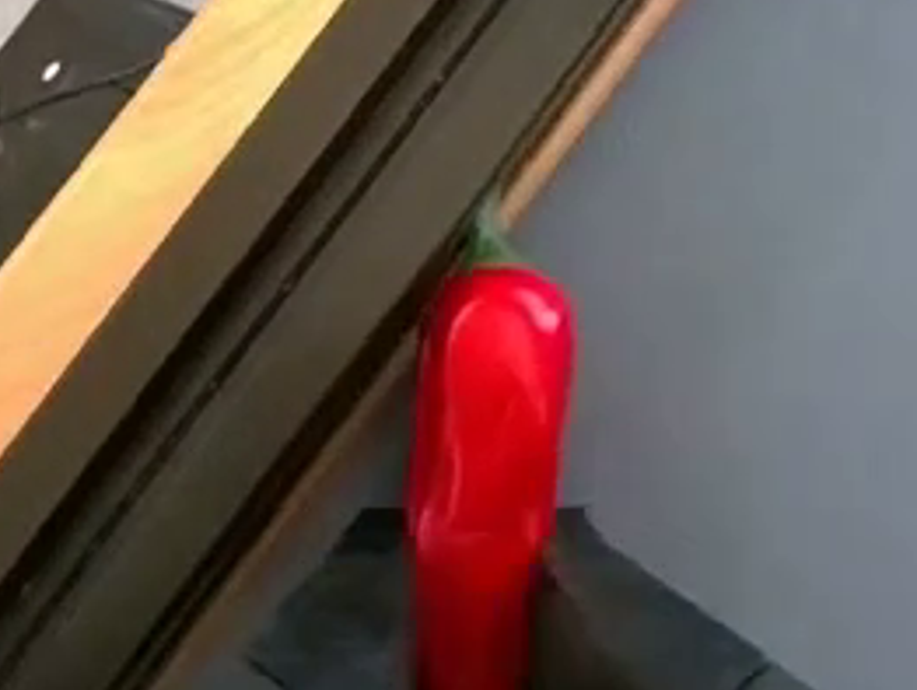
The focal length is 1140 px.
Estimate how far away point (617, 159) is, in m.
0.10
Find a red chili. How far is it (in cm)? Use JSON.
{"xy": [495, 323], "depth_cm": 8.3}
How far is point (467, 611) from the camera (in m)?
0.09
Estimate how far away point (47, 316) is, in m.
0.09
